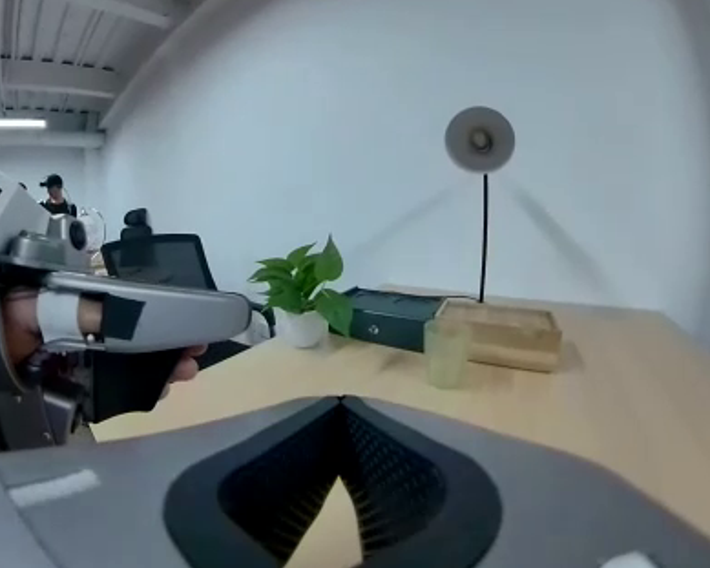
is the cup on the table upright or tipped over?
It's standing upright.
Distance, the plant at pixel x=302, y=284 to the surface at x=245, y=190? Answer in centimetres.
110.3 cm
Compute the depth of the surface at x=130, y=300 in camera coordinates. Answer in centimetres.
9.6 cm
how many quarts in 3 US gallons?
There are 12 quarts in 3 US gallons.
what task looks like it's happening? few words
Unclear, maybe starting a tabletop manipulation demo
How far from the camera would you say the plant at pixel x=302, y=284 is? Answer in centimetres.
54.2 cm
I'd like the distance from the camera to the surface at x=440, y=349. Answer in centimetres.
39.8 cm
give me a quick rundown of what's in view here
A light wood table against a plain white wall holds a leafy green plant in a white pot, a dark box, a wooden box, a pale translucent cup and a lamp on a thin black stem. A gripper with dark textured jaws fills the bottom of the frame, and another grey device held by a hand comes in from the left. An office chair and a person in a dark cap are in the background on the left.
